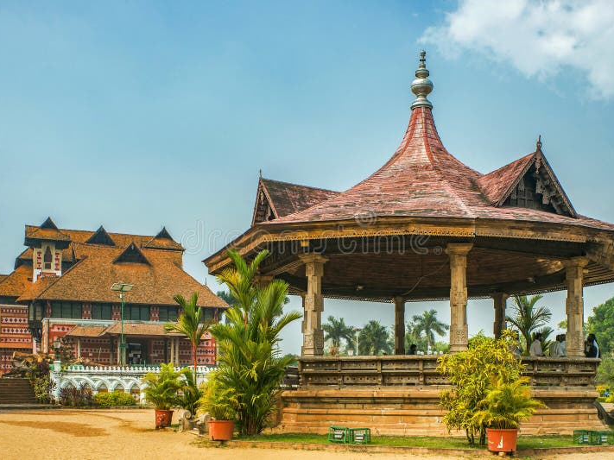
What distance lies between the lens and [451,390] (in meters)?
15.3

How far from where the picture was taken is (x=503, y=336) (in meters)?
15.4

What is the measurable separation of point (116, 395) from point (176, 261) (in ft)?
100

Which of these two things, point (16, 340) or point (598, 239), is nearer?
point (598, 239)

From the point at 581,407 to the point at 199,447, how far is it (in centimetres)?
978

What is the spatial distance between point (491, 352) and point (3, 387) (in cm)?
3577

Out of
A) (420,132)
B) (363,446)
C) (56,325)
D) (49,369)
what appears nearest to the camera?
(363,446)

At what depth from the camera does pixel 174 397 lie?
2098 centimetres

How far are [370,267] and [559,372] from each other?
8722mm

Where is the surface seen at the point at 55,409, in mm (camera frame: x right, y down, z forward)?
(-12245, 8754, 36548)

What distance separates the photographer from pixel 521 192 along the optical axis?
20759 mm

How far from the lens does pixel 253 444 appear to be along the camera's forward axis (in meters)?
15.5

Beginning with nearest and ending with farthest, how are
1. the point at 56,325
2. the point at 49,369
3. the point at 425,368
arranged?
the point at 425,368 < the point at 49,369 < the point at 56,325

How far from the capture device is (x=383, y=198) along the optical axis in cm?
2030

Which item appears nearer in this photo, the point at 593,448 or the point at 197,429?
the point at 593,448

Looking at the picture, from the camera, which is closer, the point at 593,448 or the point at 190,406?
the point at 593,448

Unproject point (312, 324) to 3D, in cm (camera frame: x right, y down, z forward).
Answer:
(13, 244, 1939)

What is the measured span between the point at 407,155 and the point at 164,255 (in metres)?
47.6

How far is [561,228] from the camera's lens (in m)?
18.5

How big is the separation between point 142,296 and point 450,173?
142 ft

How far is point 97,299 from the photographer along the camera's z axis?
60077 millimetres

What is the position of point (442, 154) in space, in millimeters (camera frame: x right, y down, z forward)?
(4349, -2410, 23973)

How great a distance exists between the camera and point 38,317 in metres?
61.6
